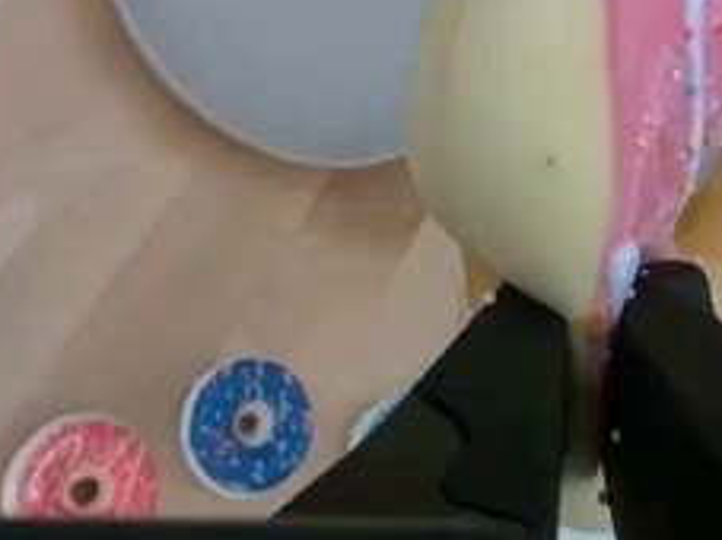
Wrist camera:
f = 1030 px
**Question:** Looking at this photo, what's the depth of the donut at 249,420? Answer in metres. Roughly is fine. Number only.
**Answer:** 0.37

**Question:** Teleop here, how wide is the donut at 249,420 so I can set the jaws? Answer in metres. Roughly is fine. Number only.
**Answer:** 0.05

